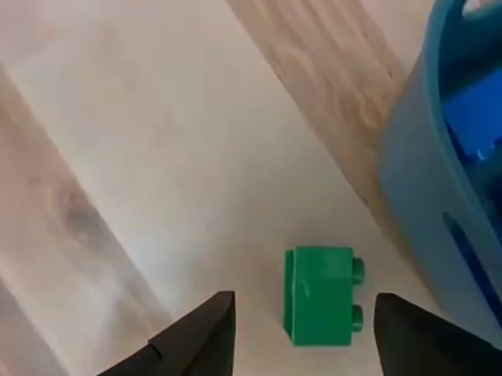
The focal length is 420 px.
Q: From the wrist camera view, how far is the small green block from the fingertips? In cm, please. Number only.
A: 2.7
